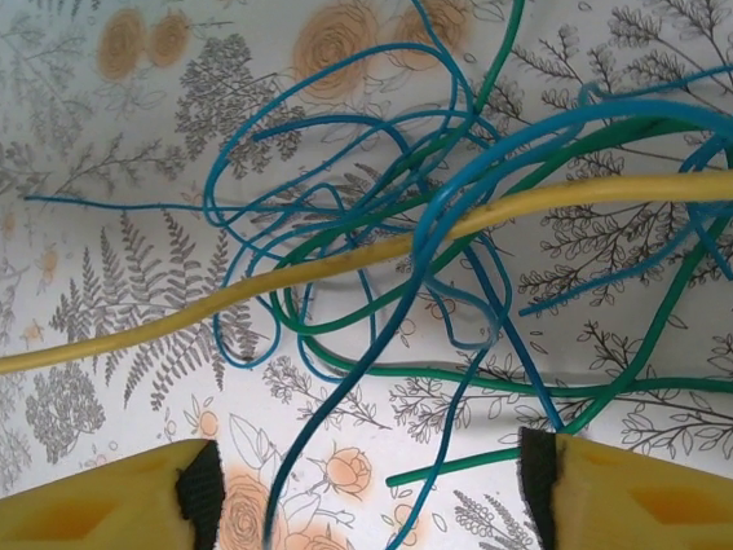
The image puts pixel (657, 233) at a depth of 14 cm.
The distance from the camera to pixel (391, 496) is 18 cm.
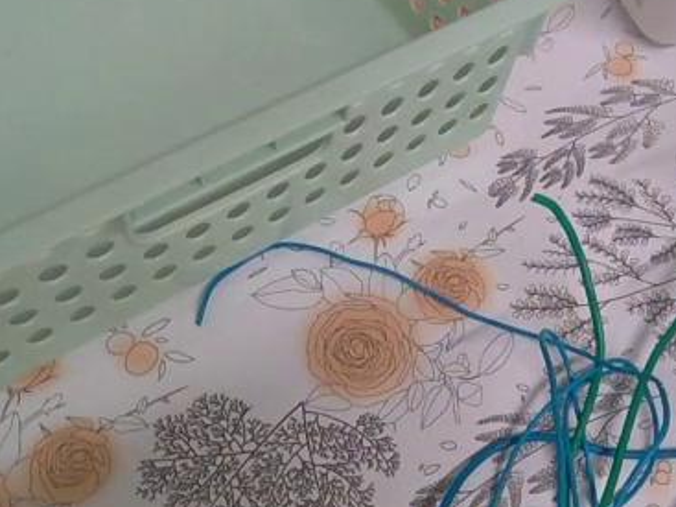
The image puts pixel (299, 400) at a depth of 25 cm.
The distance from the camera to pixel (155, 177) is 19 cm.
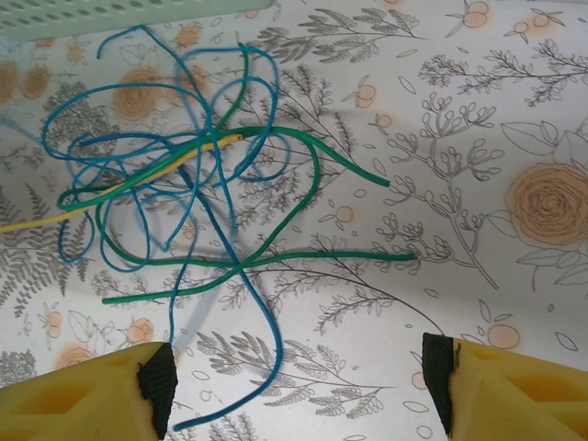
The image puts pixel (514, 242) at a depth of 17 cm.
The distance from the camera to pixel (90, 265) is 24 cm.
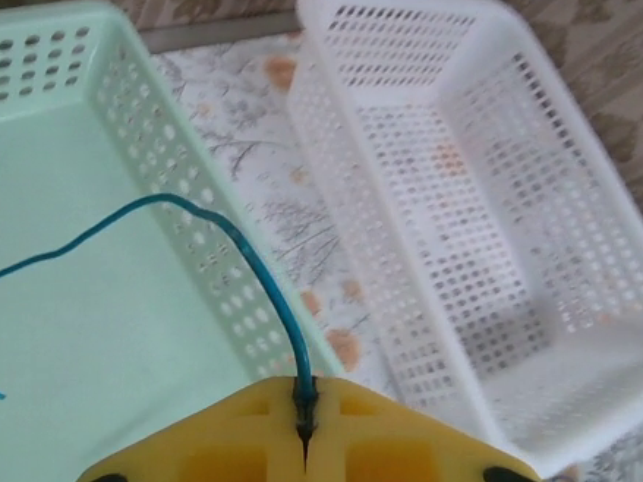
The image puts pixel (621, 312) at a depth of 49 cm.
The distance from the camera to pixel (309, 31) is 37 cm.
